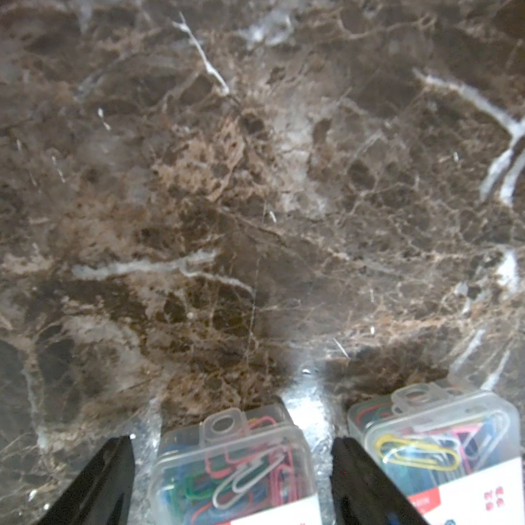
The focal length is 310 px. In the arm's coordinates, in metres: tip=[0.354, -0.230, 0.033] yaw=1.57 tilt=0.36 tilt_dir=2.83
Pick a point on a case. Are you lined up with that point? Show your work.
Case: at (237, 484)
Where the gripper would land: (229, 442)
Gap right in the image ≈ 0.003 m
Gap up in the image ≈ -0.011 m
Image right, in the arm's axes = (cos(yaw), sin(yaw)) = (cos(1.57), sin(1.57)) = (0.001, 1.000)
Image up, in the arm's axes = (-sin(yaw), cos(yaw)) = (-1.000, 0.001)
Move = gap right × image right + gap up × image up = 0.003 × (0.001, 1.000) + (-0.011) × (-1.000, 0.001) = (0.011, 0.003) m
New position = tip + move = (0.354, -0.230) + (0.011, 0.003) = (0.365, -0.227) m
Distance to move = √(0.011² + 0.003²) = 0.011 m
Lined up (within 0.02 m)? 0.011 < 0.02, so yes
